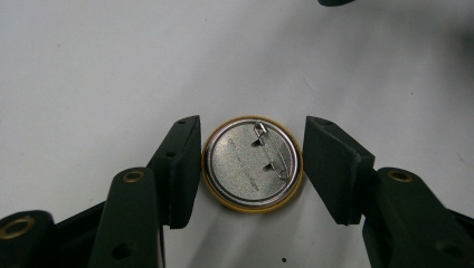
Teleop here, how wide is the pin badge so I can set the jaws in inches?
1.5 in.

